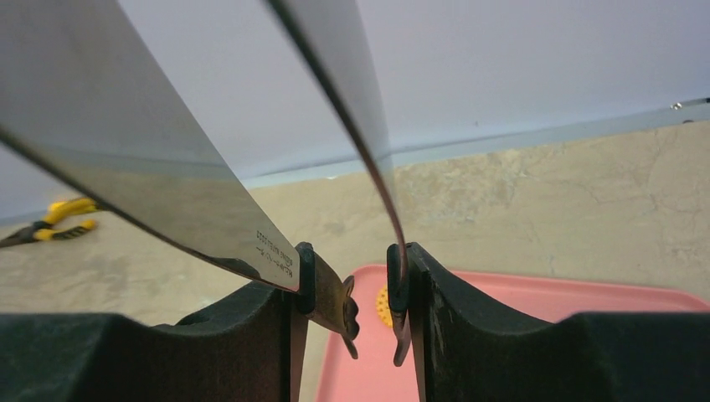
Input: Looking at this photo, is the surface at (506, 356) or the surface at (634, 29) farther from where the picture was taken?
a. the surface at (634, 29) b. the surface at (506, 356)
Output: a
Input: Is the surface at (54, 246) nearer to the camera than the surface at (673, 56), or the other way round?
a. the surface at (673, 56) b. the surface at (54, 246)
Output: a
Input: Estimate the distance between the camera and the surface at (183, 58).
a. 0.993 m b. 1.692 m c. 0.342 m d. 0.583 m
Output: c
Input: Under 0.4 m from the camera, the surface at (626, 304)?
a. Yes b. No
Output: a
Input: Estimate how far the surface at (662, 233) lies from the surface at (634, 29) in the physical scene.
a. 0.124 m b. 0.084 m c. 0.183 m d. 0.270 m
Output: c
Input: Quick one: depth of the surface at (662, 233)?
a. 1.521 m b. 0.145 m c. 0.317 m d. 0.694 m
Output: c
